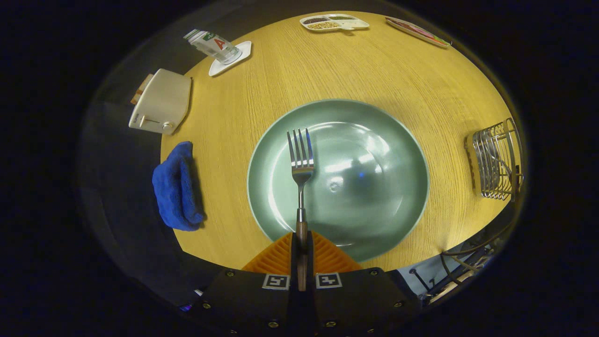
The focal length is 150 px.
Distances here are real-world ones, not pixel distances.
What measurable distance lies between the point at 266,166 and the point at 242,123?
102 mm

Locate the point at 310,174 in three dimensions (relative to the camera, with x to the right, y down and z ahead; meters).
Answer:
(0.008, 0.000, 0.156)

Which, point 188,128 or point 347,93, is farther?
point 188,128

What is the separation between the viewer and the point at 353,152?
0.16 meters

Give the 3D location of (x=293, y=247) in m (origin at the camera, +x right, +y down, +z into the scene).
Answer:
(-0.008, 0.067, 0.109)

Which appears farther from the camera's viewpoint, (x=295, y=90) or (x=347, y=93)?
(x=295, y=90)

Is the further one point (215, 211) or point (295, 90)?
point (215, 211)

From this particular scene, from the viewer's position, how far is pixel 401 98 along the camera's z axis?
0.478 feet

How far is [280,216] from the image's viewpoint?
17.9cm

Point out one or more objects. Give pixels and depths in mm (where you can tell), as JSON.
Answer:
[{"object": "cream toaster", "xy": [161, 102]}, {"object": "round yellow wood-grain table", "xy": [290, 75], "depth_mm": 196}, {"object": "steel fork", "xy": [301, 161], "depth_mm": 163}, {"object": "white coaster", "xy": [239, 54]}, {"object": "clear bottle", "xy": [211, 44]}, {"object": "white divided snack dish", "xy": [335, 22]}]

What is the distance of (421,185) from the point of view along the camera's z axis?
0.12 meters

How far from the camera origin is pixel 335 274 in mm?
65

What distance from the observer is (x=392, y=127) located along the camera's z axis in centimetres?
12.9

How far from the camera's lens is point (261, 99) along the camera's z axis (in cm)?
20.8

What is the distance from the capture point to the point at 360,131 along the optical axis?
15.2 cm

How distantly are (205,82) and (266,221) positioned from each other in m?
0.43

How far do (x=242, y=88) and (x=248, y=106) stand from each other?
0.06 metres

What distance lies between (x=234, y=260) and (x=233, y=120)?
11.19 inches
